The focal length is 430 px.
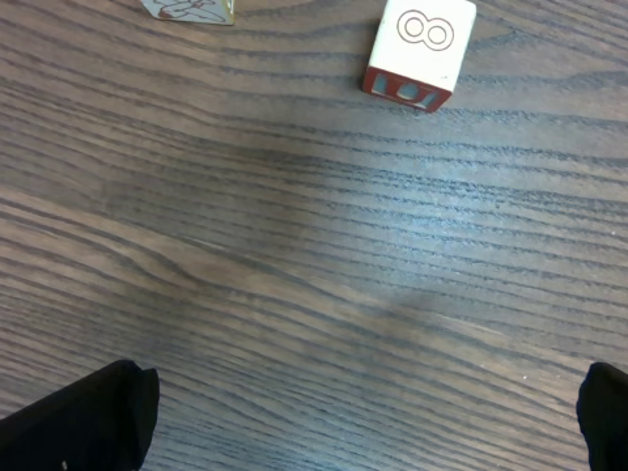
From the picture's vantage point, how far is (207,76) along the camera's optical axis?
0.171m

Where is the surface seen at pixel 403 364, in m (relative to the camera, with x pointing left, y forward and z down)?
(-0.037, 0.172, 0.053)

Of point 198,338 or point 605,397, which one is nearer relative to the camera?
point 605,397

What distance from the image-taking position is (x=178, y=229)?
17.4 centimetres

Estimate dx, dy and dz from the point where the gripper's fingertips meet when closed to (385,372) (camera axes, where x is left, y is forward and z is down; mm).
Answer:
(-22, 77, 22)

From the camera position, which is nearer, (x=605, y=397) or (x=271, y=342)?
(x=605, y=397)

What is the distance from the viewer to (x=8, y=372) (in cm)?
17.8

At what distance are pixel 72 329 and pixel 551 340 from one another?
0.640 ft

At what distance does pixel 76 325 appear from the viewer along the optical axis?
0.177 meters

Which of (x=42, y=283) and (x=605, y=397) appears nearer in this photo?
(x=605, y=397)

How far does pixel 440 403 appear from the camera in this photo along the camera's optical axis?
0.563 feet

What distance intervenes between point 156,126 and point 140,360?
0.093m

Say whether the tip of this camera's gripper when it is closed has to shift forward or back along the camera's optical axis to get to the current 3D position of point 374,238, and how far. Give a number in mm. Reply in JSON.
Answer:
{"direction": "forward", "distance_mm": 76}

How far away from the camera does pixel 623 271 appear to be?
0.546 feet

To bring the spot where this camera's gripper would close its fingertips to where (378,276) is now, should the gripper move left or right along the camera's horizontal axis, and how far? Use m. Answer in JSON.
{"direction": "right", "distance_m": 0.019}

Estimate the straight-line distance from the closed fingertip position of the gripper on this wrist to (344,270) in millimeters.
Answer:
79

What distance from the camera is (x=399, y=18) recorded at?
136mm

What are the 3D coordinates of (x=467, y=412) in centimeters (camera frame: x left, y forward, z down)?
(-6.4, 17.1, 7.4)

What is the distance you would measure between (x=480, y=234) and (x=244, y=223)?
9.6 cm

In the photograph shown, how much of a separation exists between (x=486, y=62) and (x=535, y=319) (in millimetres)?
108

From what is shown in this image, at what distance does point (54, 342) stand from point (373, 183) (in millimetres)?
142

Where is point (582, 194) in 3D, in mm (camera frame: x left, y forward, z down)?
(-111, 166, -17)

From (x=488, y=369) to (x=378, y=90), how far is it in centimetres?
12.1

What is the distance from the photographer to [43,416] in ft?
0.229

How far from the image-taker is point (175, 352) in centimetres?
17.5
